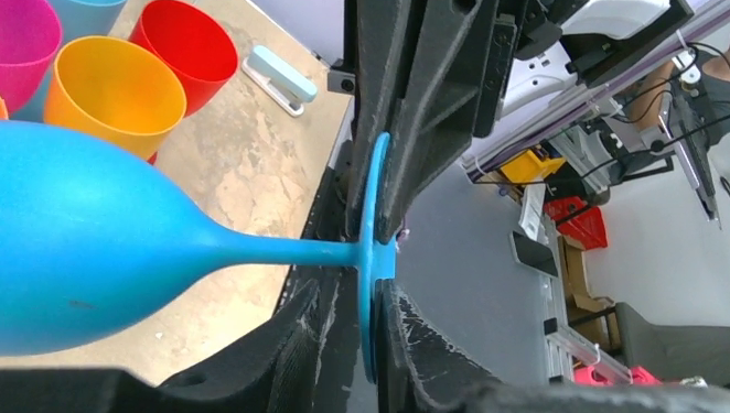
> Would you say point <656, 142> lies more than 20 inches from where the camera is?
yes
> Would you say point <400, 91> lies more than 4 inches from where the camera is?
yes
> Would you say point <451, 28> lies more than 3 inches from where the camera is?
yes
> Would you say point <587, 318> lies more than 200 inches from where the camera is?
no
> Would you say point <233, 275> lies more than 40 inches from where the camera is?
no
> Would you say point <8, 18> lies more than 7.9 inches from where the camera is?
yes
